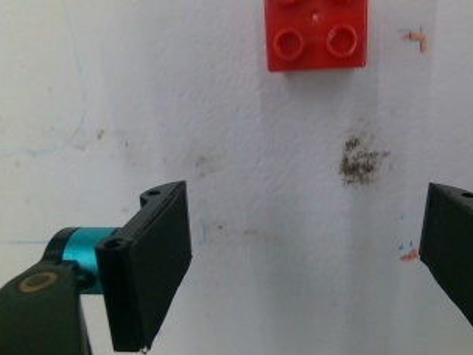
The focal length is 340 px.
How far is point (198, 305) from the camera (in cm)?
19.0
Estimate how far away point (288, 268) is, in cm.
17.4
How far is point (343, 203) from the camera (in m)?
0.160
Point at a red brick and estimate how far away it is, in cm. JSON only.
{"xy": [316, 36], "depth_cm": 10.3}
